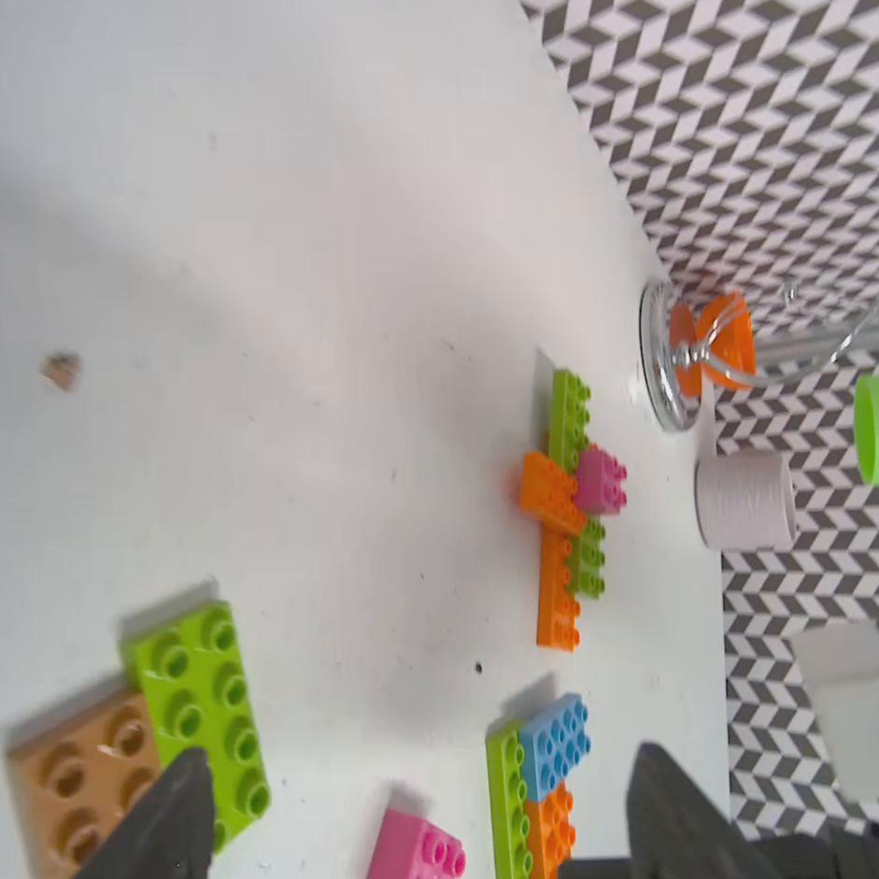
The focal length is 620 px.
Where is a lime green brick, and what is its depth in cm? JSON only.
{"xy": [183, 664], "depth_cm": 18.0}
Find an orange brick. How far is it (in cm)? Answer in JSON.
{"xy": [551, 489], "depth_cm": 36.8}
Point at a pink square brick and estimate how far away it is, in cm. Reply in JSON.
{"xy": [420, 859], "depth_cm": 24.4}
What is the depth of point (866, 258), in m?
0.679
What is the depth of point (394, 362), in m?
0.298
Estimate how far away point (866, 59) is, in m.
0.489
